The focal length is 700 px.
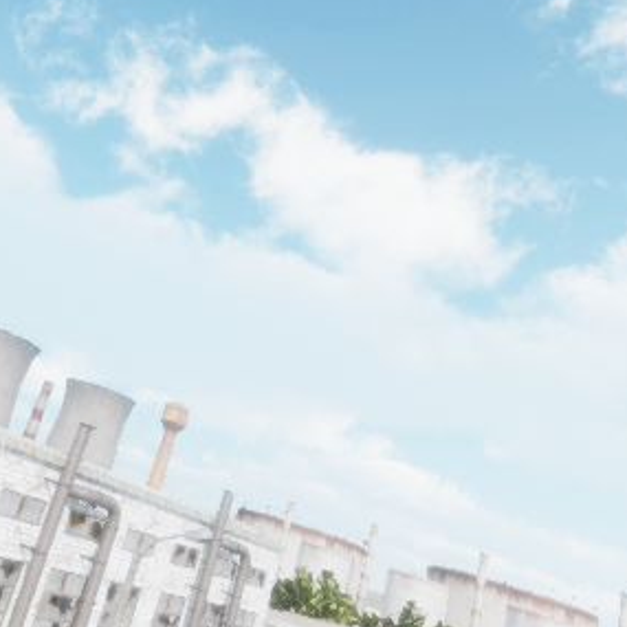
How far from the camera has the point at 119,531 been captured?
34.5 metres

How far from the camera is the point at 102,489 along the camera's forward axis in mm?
33058

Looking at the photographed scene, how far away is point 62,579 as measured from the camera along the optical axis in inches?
2169

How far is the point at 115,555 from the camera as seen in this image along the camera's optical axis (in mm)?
34362

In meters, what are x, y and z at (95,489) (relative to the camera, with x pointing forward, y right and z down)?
(32.62, -10.53, 8.31)

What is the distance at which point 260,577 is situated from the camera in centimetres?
4941

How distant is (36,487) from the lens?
95.6ft

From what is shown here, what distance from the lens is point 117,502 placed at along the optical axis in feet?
106

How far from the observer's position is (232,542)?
42230 mm

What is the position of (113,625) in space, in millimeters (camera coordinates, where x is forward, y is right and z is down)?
(21468, -6287, 9451)

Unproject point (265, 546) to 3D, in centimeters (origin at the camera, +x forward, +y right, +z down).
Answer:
(4827, -384, 1523)

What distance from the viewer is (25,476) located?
28.5m
